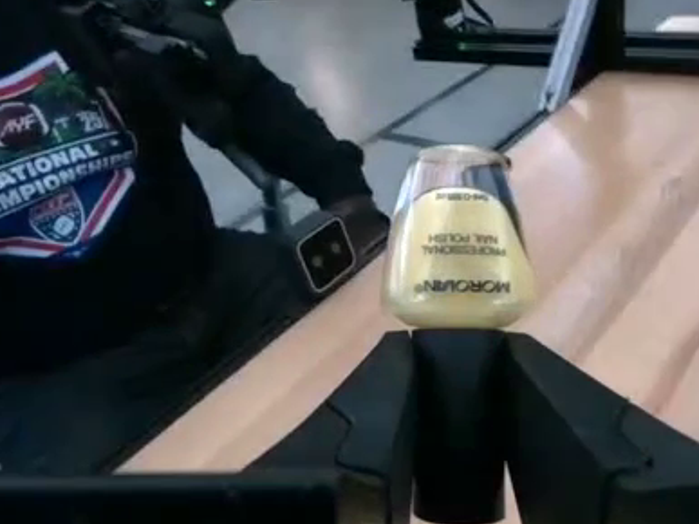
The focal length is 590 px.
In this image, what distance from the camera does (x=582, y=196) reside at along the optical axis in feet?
1.476

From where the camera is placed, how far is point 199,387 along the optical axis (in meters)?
0.396

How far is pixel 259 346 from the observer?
1.358 ft

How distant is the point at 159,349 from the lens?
0.558 m

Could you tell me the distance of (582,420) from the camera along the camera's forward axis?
69mm

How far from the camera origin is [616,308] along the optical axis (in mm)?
345

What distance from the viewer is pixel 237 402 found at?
1.235 feet

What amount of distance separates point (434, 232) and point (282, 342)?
0.323 meters

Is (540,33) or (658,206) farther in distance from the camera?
(540,33)

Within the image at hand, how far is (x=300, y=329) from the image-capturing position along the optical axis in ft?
1.365

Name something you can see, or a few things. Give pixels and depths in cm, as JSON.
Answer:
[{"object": "pale yellow-beige nail polish bottle", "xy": [448, 255], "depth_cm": 9.7}, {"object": "seated person", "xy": [29, 197], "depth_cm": 49.0}]

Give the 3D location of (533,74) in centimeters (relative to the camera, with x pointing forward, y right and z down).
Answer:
(66.4, 21.6, -21.9)

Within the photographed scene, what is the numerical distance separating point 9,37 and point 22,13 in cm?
2.2

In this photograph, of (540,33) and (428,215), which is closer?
(428,215)

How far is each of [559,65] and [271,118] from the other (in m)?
0.300

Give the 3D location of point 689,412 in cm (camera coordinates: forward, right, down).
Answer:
(27.5, 16.8, 7.5)

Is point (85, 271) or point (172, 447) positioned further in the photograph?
point (85, 271)

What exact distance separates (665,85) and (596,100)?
2.71 inches
